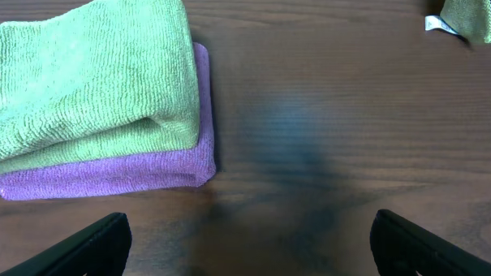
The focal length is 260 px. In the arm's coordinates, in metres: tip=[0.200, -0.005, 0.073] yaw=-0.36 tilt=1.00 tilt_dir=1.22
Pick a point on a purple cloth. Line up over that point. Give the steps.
Purple cloth: pixel (141, 171)
Where the gripper would land: (243, 252)
Error right in the picture ≈ -0.067 m
Error up in the picture ≈ 0.043 m
Picture right, in the arm's axes = (cos(yaw), sin(yaw)) = (cos(-0.36), sin(-0.36)) = (0.936, -0.352)
Picture up, in the arm's axes = (-sin(yaw), cos(yaw)) = (0.352, 0.936)
Move = error right * picture right + error up * picture up = -0.067 * (0.936, -0.352) + 0.043 * (0.352, 0.936) = (-0.048, 0.064) m
Goal = tip + move = (0.200, -0.005) + (-0.048, 0.064) = (0.152, 0.059) m
Length of the move = sqrt((-0.048)^2 + 0.064^2) = 0.080 m
Lined up before the move (within 0.02 m)? 0.080 >= 0.02, so no
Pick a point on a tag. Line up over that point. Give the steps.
Tag: pixel (435, 23)
Where the gripper would land: (243, 252)
Error right in the picture ≈ 0.199 m
Error up in the picture ≈ 0.220 m
Picture right, in the arm's axes = (cos(yaw), sin(yaw)) = (cos(-0.36), sin(-0.36)) = (0.936, -0.352)
Picture up, in the arm's axes = (-sin(yaw), cos(yaw)) = (0.352, 0.936)
Move = error right * picture right + error up * picture up = 0.199 * (0.936, -0.352) + 0.220 * (0.352, 0.936) = (0.264, 0.136) m
Goal = tip + move = (0.200, -0.005) + (0.264, 0.136) = (0.464, 0.131) m
Length of the move = sqrt(0.264^2 + 0.136^2) = 0.297 m
Lined up before the move (within 0.02 m)? 0.297 >= 0.02, so no
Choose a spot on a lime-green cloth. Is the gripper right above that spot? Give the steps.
Lime-green cloth: pixel (91, 84)
Where the gripper would land: (243, 252)
Error right in the picture ≈ -0.080 m
Error up in the picture ≈ 0.069 m
Picture right, in the arm's axes = (cos(yaw), sin(yaw)) = (cos(-0.36), sin(-0.36)) = (0.936, -0.352)
Picture up, in the arm's axes = (-sin(yaw), cos(yaw)) = (0.352, 0.936)
Move = error right * picture right + error up * picture up = -0.080 * (0.936, -0.352) + 0.069 * (0.352, 0.936) = (-0.051, 0.093) m
Goal = tip + move = (0.200, -0.005) + (-0.051, 0.093) = (0.149, 0.088) m
Length of the move = sqrt((-0.051)^2 + 0.093^2) = 0.106 m
Lined up (within 0.02 m)? 0.106 >= 0.02, so no
